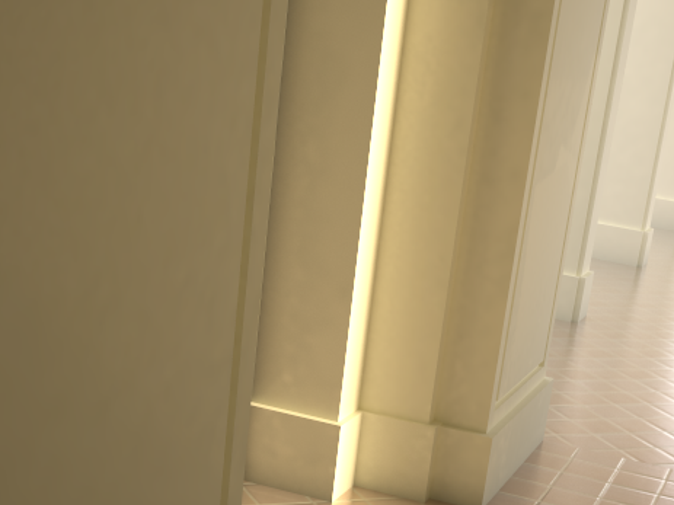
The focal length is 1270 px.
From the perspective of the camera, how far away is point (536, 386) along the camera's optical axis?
25.8ft

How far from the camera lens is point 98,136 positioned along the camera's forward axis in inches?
110

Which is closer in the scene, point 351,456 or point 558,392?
point 351,456

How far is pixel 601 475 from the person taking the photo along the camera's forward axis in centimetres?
760

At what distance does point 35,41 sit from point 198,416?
1.23 meters

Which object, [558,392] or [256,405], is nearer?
[256,405]

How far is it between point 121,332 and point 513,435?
14.9 feet

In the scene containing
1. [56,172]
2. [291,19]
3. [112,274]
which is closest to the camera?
[56,172]

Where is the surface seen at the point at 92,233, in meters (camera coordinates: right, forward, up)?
(-0.52, 2.83, 0.03)

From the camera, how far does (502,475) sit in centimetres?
716

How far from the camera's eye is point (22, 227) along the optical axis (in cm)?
259

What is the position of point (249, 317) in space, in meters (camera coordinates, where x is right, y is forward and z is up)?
(-0.25, 3.66, -0.19)

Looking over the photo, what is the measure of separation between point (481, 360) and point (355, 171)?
1197mm

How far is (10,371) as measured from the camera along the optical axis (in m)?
2.62

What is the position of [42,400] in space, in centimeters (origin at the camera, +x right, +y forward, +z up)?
(-62, 274, -32)

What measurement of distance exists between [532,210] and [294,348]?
1.44 metres

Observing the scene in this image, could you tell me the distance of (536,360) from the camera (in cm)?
769

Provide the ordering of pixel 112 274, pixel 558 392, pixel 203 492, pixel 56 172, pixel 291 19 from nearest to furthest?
pixel 56 172 → pixel 112 274 → pixel 203 492 → pixel 291 19 → pixel 558 392

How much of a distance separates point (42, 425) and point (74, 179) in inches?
20.4

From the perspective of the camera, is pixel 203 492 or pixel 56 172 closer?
pixel 56 172

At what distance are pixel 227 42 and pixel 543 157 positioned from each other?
3772mm

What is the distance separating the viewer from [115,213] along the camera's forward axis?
2.91 meters

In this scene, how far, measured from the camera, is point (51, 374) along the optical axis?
276cm
